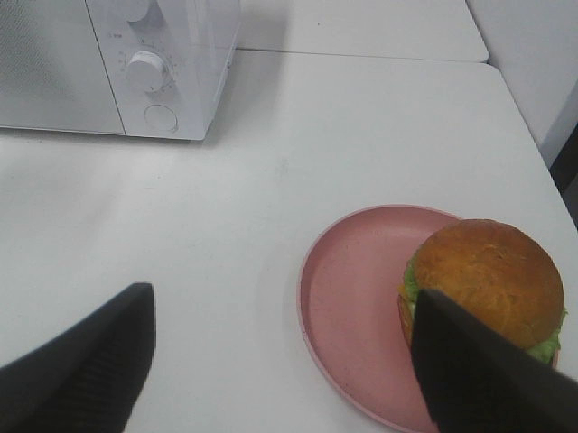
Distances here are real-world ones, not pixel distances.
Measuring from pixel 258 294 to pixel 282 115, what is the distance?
10.31 inches

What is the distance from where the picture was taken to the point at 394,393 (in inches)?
13.57

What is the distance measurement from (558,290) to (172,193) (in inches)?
14.15

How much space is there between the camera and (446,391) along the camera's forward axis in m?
0.104

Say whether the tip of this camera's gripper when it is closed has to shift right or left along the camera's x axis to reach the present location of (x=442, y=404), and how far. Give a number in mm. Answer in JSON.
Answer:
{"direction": "right", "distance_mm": 35}

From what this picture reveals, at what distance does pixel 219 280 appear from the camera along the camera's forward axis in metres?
0.412

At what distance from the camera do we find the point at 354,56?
0.682 metres

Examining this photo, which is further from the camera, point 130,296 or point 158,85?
point 158,85

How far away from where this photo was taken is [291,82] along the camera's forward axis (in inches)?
24.90

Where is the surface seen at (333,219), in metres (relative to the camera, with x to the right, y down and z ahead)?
(0.045, 0.020, 0.465)

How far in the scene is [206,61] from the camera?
495 millimetres

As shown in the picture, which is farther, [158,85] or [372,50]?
[372,50]

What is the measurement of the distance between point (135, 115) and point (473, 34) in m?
0.551

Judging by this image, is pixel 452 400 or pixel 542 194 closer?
pixel 452 400

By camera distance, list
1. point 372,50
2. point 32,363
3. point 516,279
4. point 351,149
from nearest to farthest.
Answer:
point 32,363, point 516,279, point 351,149, point 372,50

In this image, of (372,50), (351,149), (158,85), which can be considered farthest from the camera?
(372,50)

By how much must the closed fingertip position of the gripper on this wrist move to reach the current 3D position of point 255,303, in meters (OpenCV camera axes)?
(-0.031, 0.060, 0.277)

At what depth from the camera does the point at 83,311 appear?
0.388m

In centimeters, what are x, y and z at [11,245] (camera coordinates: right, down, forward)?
(-26.4, 4.3, 43.2)

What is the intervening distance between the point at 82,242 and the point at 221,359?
185mm

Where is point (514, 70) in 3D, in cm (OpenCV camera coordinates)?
(31.3, -18.1, 63.7)

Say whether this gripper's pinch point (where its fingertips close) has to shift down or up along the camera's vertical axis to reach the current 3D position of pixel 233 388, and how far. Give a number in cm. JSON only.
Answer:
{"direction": "down", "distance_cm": 11.3}

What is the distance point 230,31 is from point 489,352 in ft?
2.002

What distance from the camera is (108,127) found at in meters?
0.512

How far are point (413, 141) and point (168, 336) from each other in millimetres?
359

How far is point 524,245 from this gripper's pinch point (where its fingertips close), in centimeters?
24.8

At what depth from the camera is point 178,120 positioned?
49.7 cm
